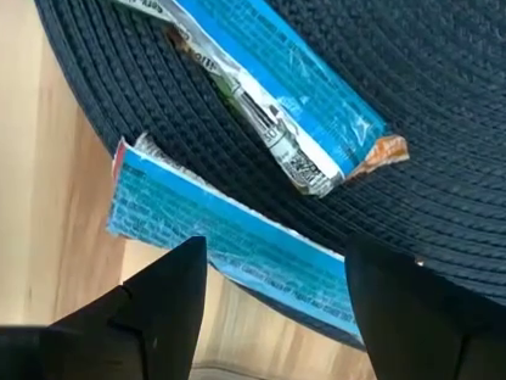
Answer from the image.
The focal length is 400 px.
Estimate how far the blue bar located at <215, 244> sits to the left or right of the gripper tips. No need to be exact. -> 2 cm left
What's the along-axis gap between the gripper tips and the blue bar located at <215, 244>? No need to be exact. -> 3 cm
